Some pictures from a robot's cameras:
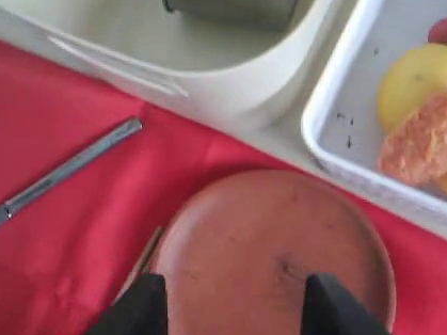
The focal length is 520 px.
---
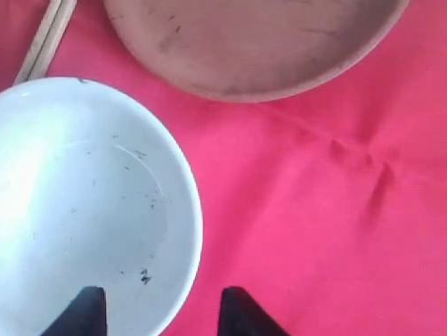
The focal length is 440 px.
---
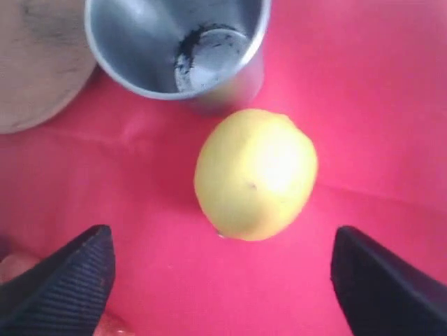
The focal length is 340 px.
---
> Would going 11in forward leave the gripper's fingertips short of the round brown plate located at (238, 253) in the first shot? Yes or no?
no
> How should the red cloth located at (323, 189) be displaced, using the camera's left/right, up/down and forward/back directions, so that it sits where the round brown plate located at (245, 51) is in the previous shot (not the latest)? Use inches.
1.5in left, 2.6in up, 0.1in back
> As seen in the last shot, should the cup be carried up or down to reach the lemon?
down
